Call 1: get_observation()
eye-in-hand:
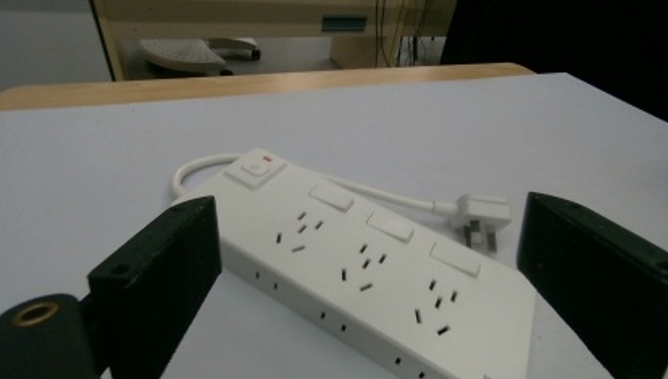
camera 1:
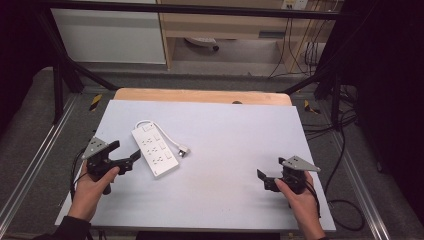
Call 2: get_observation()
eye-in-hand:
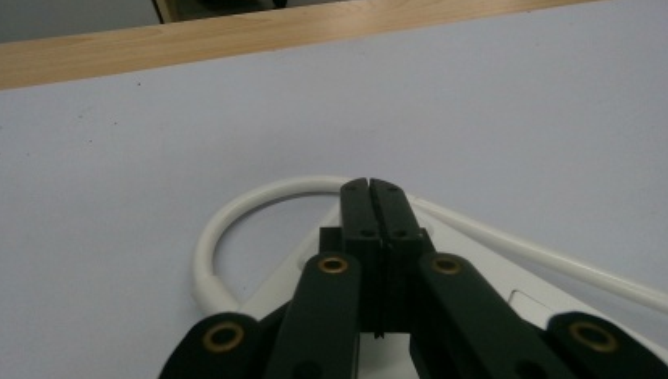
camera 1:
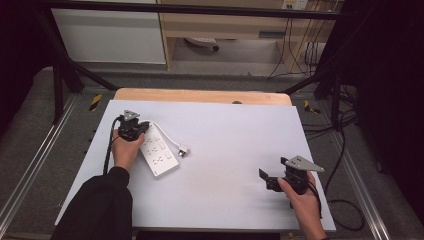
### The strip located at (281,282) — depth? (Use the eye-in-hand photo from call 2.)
~9 cm

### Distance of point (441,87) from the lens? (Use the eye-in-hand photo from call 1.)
~48 cm

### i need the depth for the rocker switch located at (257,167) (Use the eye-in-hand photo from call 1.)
~25 cm

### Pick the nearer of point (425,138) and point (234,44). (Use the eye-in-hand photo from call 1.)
point (425,138)

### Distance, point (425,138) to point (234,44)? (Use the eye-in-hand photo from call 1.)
~180 cm

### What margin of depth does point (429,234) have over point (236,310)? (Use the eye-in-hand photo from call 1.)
~3 cm

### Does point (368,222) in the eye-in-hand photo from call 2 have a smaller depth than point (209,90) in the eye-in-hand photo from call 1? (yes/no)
yes

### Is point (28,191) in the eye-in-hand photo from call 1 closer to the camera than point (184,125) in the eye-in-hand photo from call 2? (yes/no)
no

